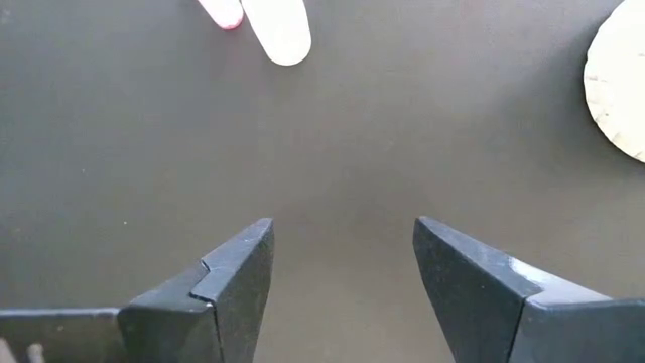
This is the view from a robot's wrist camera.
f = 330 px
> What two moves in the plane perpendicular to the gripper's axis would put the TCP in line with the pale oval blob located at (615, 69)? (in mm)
Aligning the claw with the pale oval blob located at (615, 69) in the gripper's own frame takes 171 millimetres right and 51 millimetres up.
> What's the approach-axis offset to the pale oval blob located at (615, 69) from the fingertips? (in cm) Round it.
That'd be 12 centimetres.
